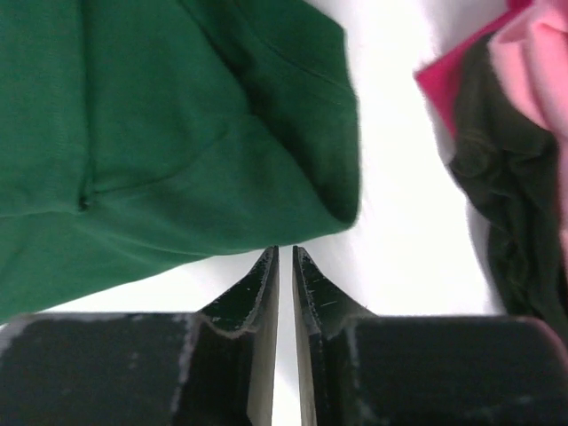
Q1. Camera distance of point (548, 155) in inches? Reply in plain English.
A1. Around 4.7 inches.

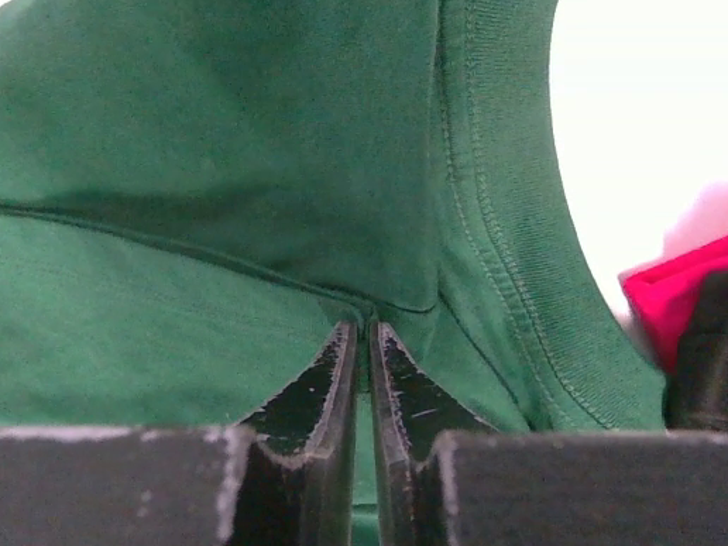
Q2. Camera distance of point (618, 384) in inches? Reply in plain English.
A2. Around 6.5 inches.

